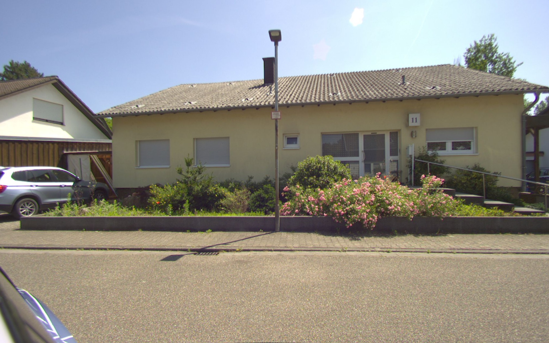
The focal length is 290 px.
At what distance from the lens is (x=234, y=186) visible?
977 centimetres

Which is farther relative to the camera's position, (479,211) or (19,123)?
(19,123)

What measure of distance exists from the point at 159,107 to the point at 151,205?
4645 mm

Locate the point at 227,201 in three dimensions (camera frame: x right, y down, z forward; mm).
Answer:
(-1288, 921, 8650)

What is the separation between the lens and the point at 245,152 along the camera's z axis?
460 inches

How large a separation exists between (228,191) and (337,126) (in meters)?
4.87

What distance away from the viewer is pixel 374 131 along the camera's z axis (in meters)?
11.1

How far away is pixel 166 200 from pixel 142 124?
4942 millimetres

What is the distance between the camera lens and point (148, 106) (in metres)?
12.8

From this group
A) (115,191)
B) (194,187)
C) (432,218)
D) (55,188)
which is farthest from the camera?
(115,191)

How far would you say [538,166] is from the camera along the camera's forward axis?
35.4 ft

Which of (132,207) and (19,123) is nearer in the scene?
(132,207)

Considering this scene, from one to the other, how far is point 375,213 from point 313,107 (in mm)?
5696

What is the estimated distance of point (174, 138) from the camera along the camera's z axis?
12312 millimetres

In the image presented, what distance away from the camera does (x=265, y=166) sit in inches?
454

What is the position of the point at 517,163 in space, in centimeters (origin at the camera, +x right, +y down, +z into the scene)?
(854, -22, 985)

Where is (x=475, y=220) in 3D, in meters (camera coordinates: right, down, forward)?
(4.89, 1.15, 6.79)

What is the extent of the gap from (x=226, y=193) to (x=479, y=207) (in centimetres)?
705

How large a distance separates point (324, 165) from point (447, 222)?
3382 millimetres

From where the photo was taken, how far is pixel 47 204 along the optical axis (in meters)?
9.83

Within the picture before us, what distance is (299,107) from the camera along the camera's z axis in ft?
37.1

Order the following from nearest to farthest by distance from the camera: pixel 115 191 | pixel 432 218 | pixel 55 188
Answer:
1. pixel 432 218
2. pixel 55 188
3. pixel 115 191

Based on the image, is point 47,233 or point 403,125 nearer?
point 47,233
